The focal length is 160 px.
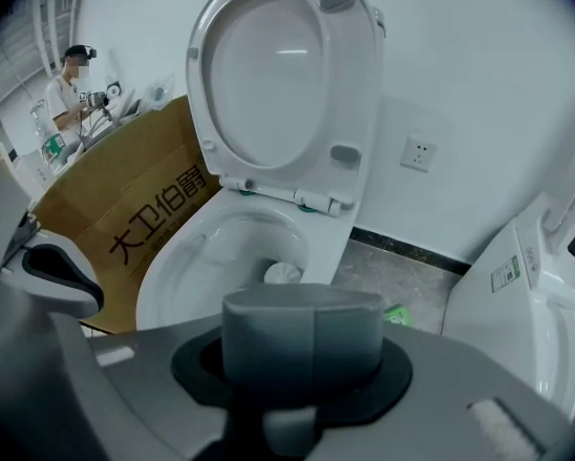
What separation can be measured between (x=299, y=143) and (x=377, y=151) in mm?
303

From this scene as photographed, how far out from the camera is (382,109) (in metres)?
0.30

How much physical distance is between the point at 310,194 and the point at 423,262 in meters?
0.67

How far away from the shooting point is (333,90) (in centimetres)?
14.9

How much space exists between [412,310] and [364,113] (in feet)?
2.23

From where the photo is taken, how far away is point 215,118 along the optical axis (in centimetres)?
26.6

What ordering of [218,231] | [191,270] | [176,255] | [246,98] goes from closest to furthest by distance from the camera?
[246,98], [176,255], [191,270], [218,231]

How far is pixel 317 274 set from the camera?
23.6cm

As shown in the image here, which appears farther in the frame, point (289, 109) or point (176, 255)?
point (176, 255)

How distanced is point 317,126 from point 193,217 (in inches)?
13.66

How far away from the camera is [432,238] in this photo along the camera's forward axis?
0.47m

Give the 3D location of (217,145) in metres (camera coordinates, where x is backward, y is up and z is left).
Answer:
(-0.306, 0.184, 0.153)

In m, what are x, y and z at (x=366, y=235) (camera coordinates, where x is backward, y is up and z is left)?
(-0.652, -0.023, -0.350)

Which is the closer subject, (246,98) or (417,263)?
(246,98)

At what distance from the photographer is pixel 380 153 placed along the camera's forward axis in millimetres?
389

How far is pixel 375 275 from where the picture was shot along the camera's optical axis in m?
0.59

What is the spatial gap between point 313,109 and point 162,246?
504mm

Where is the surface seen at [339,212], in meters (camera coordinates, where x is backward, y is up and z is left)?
(-0.273, 0.032, -0.093)

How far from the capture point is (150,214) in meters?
0.35

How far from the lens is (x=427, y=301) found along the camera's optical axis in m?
0.47

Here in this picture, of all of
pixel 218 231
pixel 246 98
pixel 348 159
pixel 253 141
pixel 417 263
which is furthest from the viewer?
pixel 417 263

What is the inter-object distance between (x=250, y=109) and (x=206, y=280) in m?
0.40

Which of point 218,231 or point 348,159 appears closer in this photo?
point 348,159
